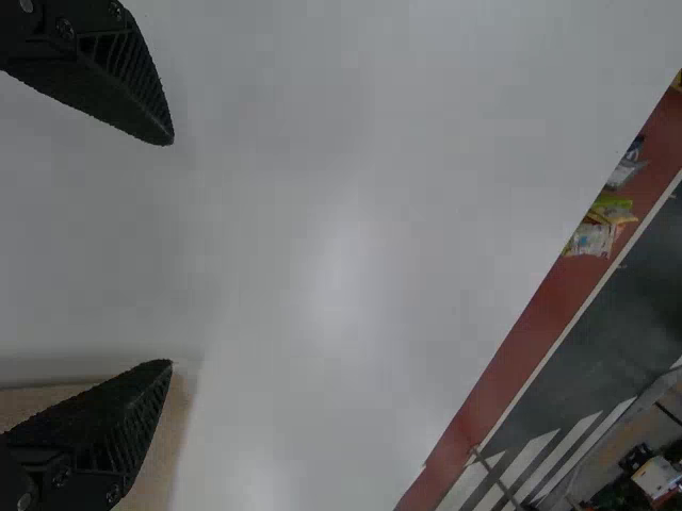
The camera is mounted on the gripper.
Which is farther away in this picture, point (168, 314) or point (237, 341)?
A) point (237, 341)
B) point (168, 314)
A
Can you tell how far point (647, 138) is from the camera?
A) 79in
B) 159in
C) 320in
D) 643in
A
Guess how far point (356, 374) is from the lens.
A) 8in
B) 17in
B
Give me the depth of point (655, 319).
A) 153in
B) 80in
A
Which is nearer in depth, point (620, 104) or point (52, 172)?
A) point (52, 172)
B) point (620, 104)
A
